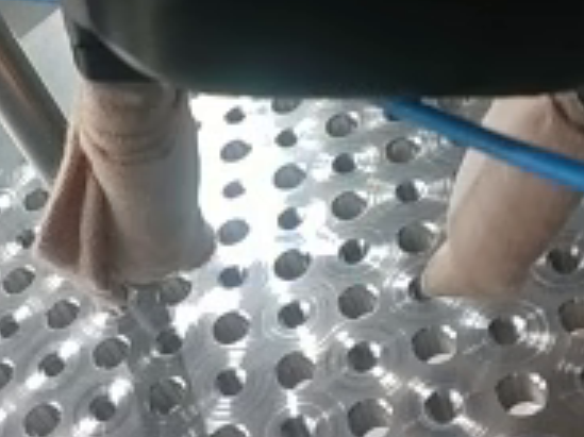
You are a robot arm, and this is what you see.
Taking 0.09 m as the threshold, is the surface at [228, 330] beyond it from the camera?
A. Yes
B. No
A. Yes
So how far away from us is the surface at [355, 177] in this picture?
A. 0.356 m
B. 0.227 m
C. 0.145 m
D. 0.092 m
B. 0.227 m
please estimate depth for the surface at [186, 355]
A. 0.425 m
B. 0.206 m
B. 0.206 m
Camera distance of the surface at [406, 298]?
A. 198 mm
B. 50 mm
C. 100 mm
A. 198 mm
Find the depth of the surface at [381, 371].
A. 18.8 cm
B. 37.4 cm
A. 18.8 cm
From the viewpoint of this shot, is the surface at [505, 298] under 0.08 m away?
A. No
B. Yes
A. No
